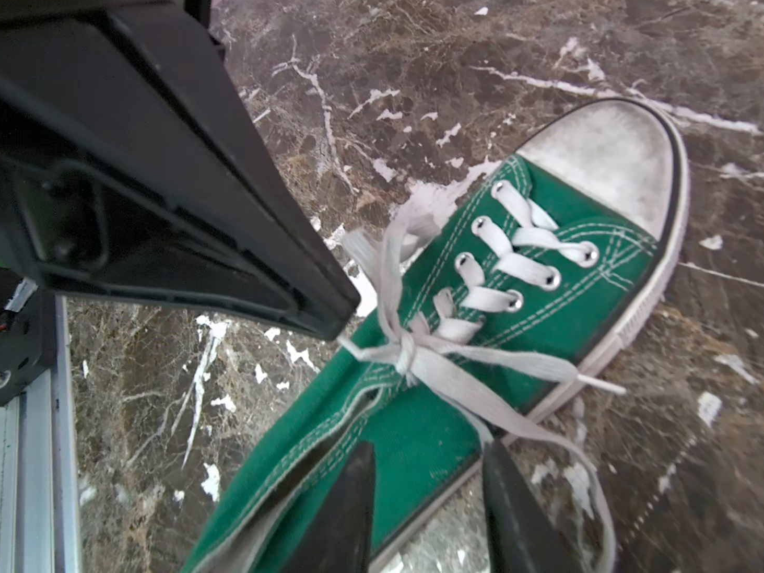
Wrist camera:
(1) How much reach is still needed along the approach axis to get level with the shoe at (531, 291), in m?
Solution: 0.063 metres
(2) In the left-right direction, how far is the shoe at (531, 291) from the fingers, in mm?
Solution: right 45 millimetres
